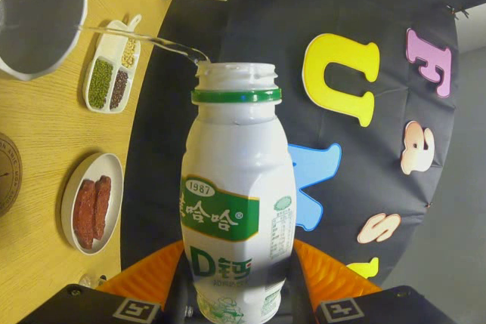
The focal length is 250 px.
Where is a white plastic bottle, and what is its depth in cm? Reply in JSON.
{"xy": [238, 192], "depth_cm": 9.2}
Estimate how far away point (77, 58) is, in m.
0.311
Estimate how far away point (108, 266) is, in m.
0.542
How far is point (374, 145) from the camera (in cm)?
90.3
